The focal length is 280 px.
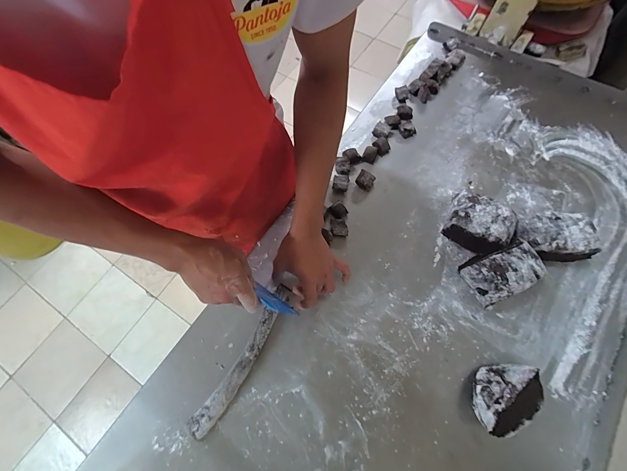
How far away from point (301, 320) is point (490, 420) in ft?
1.00

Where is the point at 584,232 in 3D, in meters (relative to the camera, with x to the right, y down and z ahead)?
(0.452, -0.005, 0.475)

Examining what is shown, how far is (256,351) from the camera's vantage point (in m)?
0.46

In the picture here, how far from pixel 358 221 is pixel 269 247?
0.18 meters

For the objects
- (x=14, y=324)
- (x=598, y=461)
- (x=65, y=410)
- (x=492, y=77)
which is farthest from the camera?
(x=14, y=324)

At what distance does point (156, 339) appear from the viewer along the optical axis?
4.131ft

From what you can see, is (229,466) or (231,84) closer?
(231,84)

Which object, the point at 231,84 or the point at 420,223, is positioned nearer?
the point at 231,84

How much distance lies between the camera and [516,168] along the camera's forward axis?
0.60 metres

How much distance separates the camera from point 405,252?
53.7 centimetres

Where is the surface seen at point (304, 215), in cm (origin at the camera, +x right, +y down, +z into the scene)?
(-1.5, -3.1, 43.7)

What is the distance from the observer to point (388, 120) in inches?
25.11

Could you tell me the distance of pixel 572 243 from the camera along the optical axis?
47.1cm

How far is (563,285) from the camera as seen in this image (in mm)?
502

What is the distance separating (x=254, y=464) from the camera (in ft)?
1.39

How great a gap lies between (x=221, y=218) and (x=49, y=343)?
142.4 cm

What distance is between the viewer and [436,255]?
531mm

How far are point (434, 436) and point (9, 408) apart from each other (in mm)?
1659

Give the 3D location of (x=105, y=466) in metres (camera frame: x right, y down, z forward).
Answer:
(-0.309, 0.344, 0.424)

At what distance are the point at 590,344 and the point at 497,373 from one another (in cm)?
18.4

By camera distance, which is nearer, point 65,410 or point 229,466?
point 229,466

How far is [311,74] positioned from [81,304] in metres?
1.51

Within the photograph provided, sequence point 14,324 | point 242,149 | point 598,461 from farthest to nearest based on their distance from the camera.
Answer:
point 14,324
point 598,461
point 242,149
